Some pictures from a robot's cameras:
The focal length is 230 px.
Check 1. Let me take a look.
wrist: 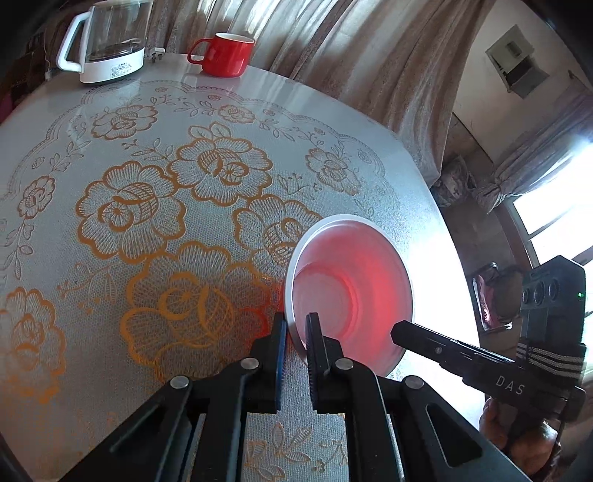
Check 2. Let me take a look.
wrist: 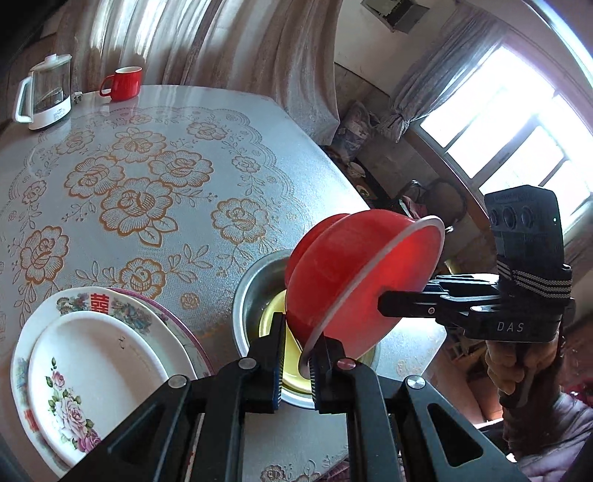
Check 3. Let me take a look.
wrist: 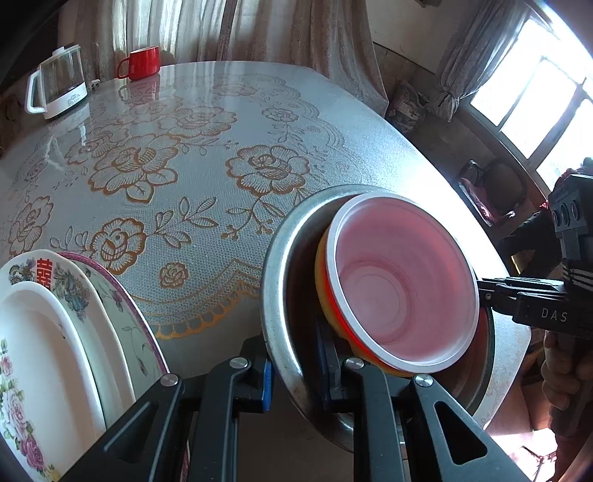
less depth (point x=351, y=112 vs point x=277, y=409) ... point x=277, y=409
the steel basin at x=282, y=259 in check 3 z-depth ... 11 centimetres
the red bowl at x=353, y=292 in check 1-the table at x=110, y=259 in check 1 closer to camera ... the table
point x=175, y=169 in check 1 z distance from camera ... 19 centimetres
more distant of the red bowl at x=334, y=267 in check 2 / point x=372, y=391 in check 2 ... the red bowl at x=334, y=267 in check 2
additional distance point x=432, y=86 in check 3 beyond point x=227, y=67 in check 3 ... 108 centimetres
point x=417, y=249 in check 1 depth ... 33 centimetres
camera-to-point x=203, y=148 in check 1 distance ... 22 centimetres
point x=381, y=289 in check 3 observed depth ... 16 centimetres
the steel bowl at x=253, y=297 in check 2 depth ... 22 centimetres
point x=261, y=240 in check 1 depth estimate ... 21 centimetres
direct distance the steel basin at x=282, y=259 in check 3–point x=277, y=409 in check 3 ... 9 centimetres
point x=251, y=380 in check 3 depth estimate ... 7 centimetres
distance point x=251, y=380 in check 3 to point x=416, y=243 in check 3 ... 14 centimetres
